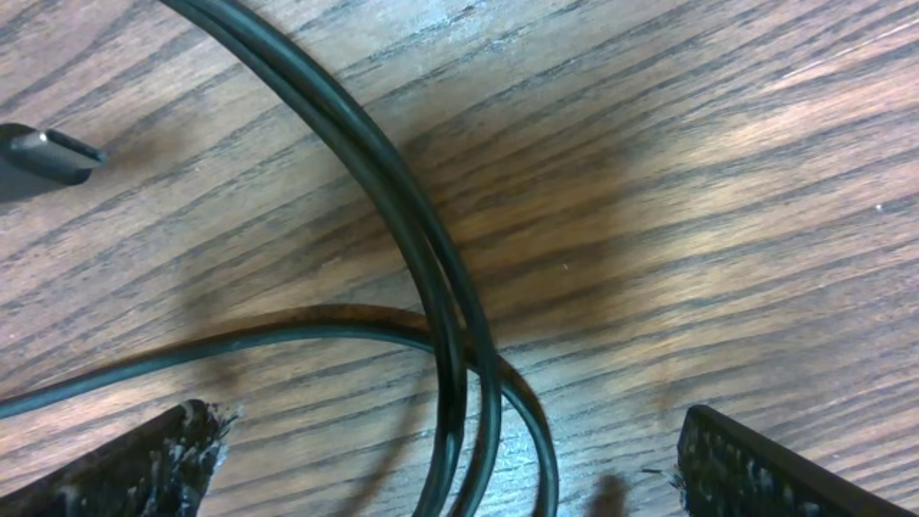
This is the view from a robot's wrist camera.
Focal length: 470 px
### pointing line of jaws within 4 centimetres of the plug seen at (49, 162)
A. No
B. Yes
A.

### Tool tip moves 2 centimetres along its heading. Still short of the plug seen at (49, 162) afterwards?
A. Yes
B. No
B.

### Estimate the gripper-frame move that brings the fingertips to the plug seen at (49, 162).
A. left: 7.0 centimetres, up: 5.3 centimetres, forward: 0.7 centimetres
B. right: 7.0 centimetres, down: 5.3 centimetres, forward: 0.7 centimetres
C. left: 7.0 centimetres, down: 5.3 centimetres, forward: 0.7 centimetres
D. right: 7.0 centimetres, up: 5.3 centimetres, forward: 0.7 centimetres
A.

